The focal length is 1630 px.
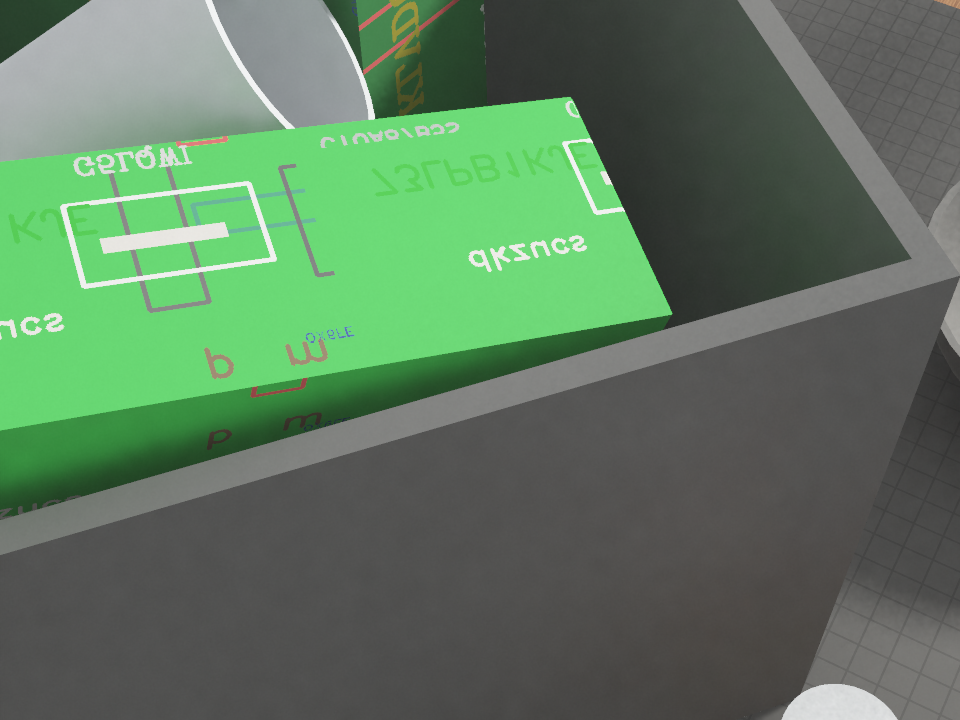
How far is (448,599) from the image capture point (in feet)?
1.31

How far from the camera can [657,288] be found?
370mm

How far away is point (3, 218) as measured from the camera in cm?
34.0

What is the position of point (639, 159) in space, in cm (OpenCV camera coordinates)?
(5.1, -6.4, 52.3)

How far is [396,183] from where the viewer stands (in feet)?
1.21

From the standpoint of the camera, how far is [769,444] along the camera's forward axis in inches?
15.57

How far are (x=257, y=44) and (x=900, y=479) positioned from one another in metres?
0.29

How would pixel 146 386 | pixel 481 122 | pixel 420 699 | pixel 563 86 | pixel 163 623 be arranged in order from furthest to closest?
1. pixel 563 86
2. pixel 420 699
3. pixel 481 122
4. pixel 163 623
5. pixel 146 386

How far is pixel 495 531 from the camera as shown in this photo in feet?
1.25

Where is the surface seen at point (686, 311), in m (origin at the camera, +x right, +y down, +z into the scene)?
(0.066, -0.015, 0.520)

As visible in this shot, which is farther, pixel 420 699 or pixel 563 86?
pixel 563 86

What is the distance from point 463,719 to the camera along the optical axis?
18.09 inches

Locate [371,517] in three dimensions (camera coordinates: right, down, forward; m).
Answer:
(-0.024, 0.035, 0.358)

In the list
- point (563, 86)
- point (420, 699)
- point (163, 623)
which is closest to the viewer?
point (163, 623)

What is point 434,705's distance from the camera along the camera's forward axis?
44.5 cm

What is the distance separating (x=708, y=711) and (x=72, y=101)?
27.9 cm

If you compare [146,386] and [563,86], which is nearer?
[146,386]

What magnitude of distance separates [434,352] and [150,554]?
0.239 feet

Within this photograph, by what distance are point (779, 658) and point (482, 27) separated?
214 millimetres

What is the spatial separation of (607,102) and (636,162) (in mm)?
25

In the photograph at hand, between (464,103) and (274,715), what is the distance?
192 millimetres

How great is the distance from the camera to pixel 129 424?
0.33m

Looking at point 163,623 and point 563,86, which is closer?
point 163,623
